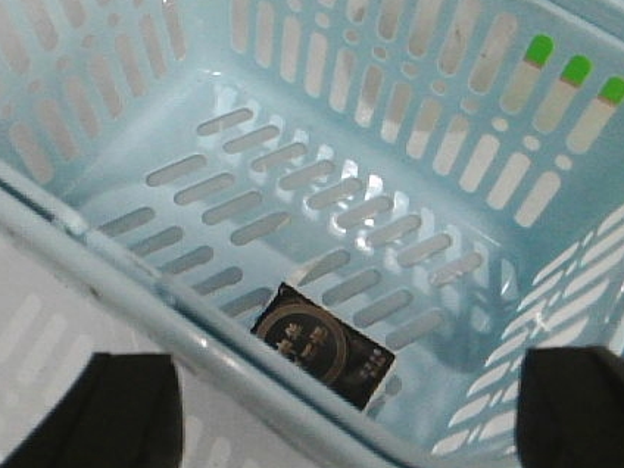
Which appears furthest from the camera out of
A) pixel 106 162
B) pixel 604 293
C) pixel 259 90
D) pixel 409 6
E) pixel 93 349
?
pixel 259 90

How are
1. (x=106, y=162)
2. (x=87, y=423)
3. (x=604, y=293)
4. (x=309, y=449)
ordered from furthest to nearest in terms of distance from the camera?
(x=106, y=162), (x=604, y=293), (x=309, y=449), (x=87, y=423)

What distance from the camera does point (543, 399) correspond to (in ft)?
0.33

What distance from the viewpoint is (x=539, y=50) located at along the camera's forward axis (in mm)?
332

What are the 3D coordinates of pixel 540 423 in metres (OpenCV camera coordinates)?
(0.032, 0.026, 0.101)

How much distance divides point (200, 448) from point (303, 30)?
0.24 metres

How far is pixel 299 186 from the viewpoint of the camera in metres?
0.45

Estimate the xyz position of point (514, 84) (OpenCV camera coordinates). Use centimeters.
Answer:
(10.0, -7.3, 35.2)

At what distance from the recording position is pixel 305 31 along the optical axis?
0.41 m

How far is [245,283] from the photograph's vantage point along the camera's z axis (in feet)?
1.37

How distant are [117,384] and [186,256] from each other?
324 mm

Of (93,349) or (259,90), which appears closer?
(93,349)

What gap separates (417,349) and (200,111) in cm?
20.4

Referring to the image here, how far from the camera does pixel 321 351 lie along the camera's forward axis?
14.82 inches

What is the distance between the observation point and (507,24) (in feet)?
1.10

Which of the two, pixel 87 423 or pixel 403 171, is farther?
pixel 403 171

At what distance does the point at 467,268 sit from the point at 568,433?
34.6 cm

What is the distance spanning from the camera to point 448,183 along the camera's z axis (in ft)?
1.43

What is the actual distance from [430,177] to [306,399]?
0.25 metres

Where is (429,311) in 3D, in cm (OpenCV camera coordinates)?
(6.8, 4.5, 41.8)

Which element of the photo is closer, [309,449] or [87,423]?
[87,423]

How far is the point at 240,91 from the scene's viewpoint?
0.48 m

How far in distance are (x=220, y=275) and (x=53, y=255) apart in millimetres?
190
